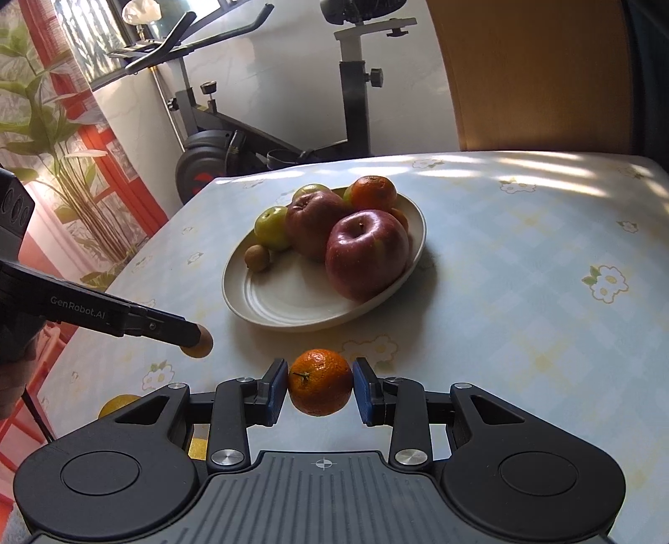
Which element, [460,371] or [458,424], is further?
[460,371]

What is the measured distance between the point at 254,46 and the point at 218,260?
39.86 inches

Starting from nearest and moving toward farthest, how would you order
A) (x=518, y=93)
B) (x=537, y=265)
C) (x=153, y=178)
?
1. (x=537, y=265)
2. (x=518, y=93)
3. (x=153, y=178)

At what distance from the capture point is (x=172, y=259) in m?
0.438

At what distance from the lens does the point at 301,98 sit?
1.007 metres

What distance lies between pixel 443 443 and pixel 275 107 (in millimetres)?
1250

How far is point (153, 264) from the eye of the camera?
45.7 cm

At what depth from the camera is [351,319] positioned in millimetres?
223

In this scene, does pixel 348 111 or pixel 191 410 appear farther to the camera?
pixel 348 111

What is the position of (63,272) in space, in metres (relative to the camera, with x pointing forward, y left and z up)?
(0.616, 0.682, 0.054)

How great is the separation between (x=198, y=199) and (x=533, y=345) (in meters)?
0.624

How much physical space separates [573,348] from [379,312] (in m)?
0.151

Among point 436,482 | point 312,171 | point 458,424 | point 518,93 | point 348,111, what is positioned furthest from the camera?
point 348,111

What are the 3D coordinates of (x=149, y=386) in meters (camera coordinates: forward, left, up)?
(0.268, 0.172, -0.093)

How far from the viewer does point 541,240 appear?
0.227m

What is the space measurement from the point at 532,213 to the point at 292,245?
24.5cm

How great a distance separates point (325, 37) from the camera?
0.795 meters

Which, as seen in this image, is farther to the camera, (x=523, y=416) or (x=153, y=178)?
(x=153, y=178)

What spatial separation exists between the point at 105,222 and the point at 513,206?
3.045 ft

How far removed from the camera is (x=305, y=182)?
46.2cm

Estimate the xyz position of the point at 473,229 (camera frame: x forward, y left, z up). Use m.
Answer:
(0.267, -0.143, 0.060)

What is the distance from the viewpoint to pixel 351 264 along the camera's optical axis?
20.8 centimetres

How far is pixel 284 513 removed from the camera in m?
0.043
